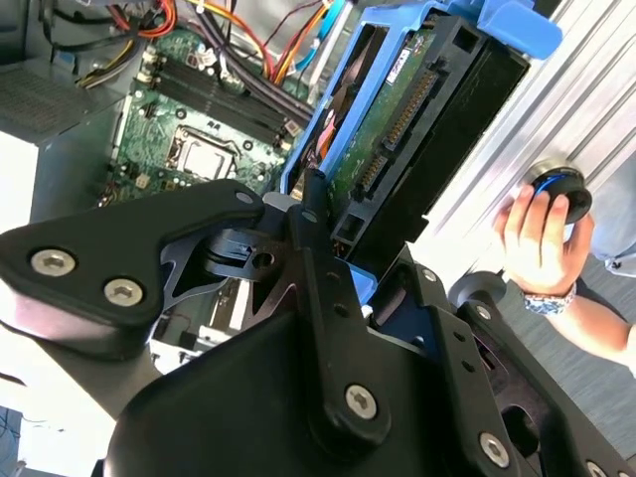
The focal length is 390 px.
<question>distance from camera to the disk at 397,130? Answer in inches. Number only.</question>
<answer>4.5</answer>
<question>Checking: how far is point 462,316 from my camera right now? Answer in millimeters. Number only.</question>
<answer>117</answer>
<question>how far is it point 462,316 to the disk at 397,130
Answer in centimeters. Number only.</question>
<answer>5.8</answer>
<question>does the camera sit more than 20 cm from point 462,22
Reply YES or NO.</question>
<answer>NO</answer>
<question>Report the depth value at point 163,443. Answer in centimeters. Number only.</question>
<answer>5.2</answer>
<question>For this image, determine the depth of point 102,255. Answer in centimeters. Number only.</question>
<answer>7.1</answer>
